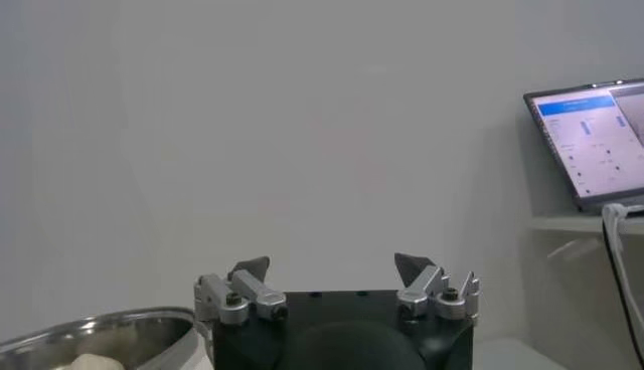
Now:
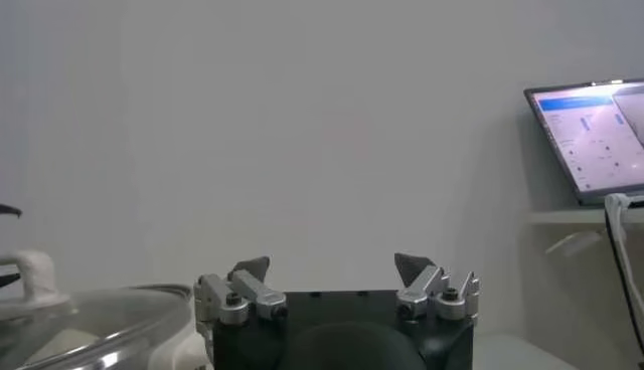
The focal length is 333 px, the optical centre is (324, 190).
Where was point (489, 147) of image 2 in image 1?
[489, 152]
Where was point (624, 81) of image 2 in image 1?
[624, 82]
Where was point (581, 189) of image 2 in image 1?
[580, 195]
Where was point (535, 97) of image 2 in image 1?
[535, 101]
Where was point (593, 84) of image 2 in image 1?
[593, 86]
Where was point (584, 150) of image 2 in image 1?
[584, 154]
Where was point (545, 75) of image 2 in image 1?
[546, 78]
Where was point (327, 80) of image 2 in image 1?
[326, 91]
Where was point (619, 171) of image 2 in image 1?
[620, 175]
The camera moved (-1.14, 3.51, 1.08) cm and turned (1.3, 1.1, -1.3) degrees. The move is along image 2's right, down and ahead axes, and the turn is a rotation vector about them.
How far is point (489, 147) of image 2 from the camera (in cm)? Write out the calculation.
Same point in image 1: (489, 152)
Lens distortion: small
With the camera's turn undone = (489, 152) rotated by (-1.3, -1.1, 1.3) degrees = (481, 164)
Shift in y = 164 - 147 = 17 px
Pixels from centre = 164 - 190 = -26 px
Depth = (focal length * move down - pixels from centre * move ahead) / shift = (333 * 3.51 - (-26) * 1.08) / 17 = (1168.83 - (-28.08)) / 17 = 1196.91 / 17 = 70.4 cm
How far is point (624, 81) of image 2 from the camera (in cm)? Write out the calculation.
Same point in image 1: (624, 82)
Lens distortion: small
With the camera's turn undone = (624, 82) rotated by (-1.3, -1.1, 1.3) degrees = (613, 99)
Shift in y = 99 - 81 = 18 px
Pixels from centre = 99 - 190 = -91 px
Depth = (focal length * move down - pixels from centre * move ahead) / shift = (333 * 3.51 - (-91) * 1.08) / 18 = (1168.83 - (-98.28)) / 18 = 1267.11 / 18 = 70.4 cm
